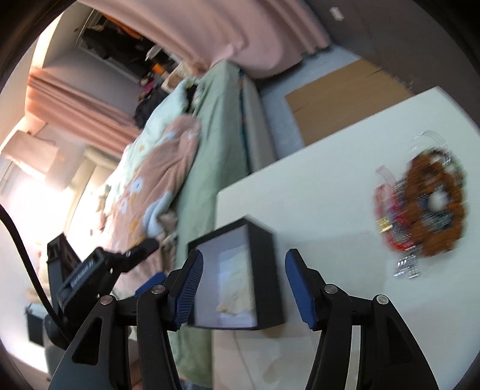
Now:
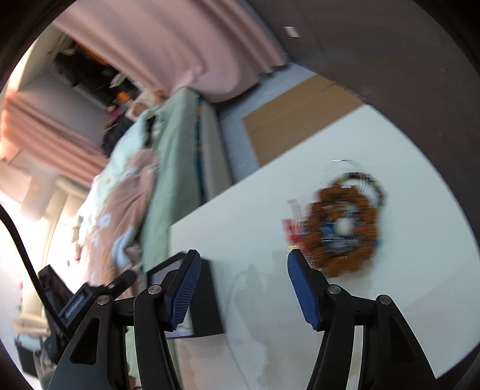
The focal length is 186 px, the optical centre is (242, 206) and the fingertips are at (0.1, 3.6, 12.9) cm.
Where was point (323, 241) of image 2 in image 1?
[421, 214]
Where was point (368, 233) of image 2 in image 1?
[458, 211]
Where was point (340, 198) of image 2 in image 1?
[430, 172]
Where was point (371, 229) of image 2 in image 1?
[460, 208]
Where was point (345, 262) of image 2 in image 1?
[441, 240]
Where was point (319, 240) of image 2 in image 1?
[417, 213]
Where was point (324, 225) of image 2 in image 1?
[420, 197]
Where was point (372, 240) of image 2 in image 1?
[461, 220]
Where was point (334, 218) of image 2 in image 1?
[428, 191]
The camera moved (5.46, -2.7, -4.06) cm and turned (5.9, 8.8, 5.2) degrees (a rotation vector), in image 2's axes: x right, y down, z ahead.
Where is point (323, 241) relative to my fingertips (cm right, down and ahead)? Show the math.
Match in image 1: (421, 214)
Lens distortion: too large to triangulate
Depth: about 15.8 cm
Right of the camera: about 7.5 cm
Down from the camera: about 3.2 cm
Offset = (right, down, depth) - fingertips = (7.5, 3.2, 15.8) - (0.1, 3.6, 12.9) = (7.4, -0.4, 2.9) cm
Between the fingers? no
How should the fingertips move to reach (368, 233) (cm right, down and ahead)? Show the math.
Match in image 1: (458, 211)
Lens distortion: too large to triangulate
Depth: about 13.9 cm
Right of the camera: about 11.4 cm
Down from the camera: about 2.4 cm
Offset = (right, down, depth) - fingertips = (11.4, 2.4, 13.9) - (0.1, 3.6, 12.9) = (11.3, -1.2, 1.0) cm
Between the fingers? no
